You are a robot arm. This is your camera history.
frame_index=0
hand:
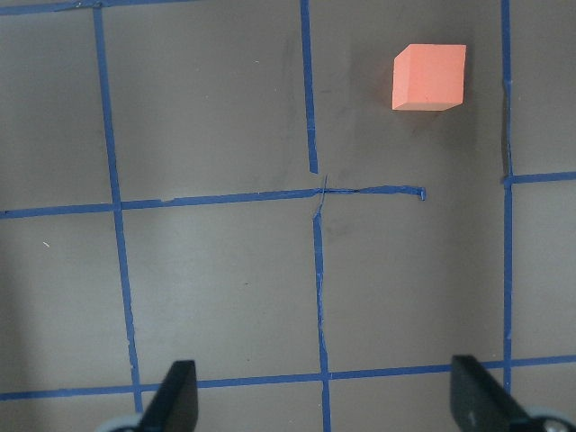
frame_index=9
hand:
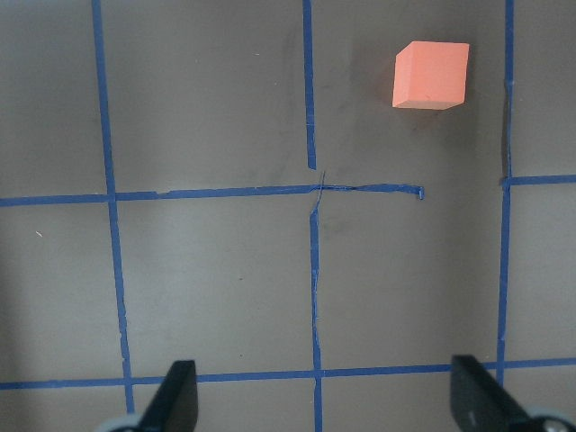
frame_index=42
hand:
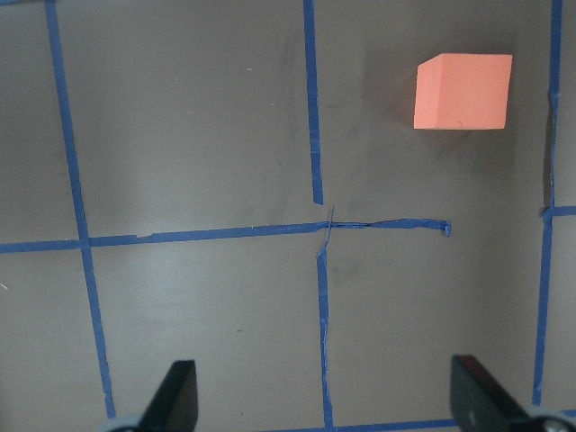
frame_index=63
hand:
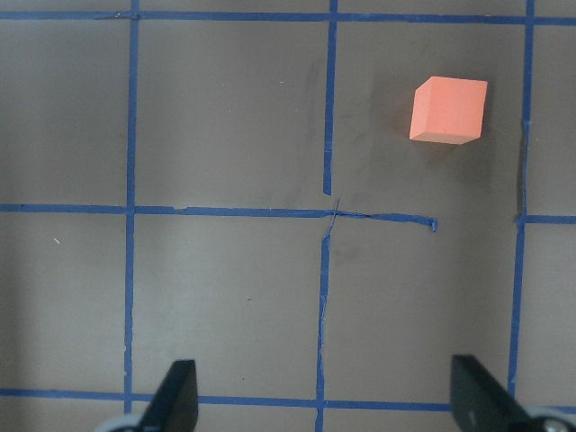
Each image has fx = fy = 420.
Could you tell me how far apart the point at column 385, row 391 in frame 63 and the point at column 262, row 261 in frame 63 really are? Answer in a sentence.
As the crow flies, the point at column 385, row 391 in frame 63 to the point at column 262, row 261 in frame 63 is 22.5 cm.
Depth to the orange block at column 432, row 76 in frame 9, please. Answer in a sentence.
The depth of the orange block at column 432, row 76 in frame 9 is 43.2 cm.
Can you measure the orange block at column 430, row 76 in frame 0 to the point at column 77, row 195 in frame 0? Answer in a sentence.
From the orange block at column 430, row 76 in frame 0 to the point at column 77, row 195 in frame 0 it is 43.1 cm.
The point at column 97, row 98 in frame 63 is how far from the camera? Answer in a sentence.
Seen from the camera, the point at column 97, row 98 in frame 63 lies at a depth of 51.6 cm.
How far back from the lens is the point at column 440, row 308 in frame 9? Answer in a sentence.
The point at column 440, row 308 in frame 9 has a depth from the camera of 52.9 cm.
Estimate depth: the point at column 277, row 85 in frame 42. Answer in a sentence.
From the lens, the point at column 277, row 85 in frame 42 is about 40.5 cm away.
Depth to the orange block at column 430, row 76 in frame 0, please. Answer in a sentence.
The camera sees the orange block at column 430, row 76 in frame 0 at a depth of 43.7 cm.
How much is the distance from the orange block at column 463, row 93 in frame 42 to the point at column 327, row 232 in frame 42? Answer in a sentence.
Going straight from the orange block at column 463, row 93 in frame 42 to the point at column 327, row 232 in frame 42 covers 18.2 cm.
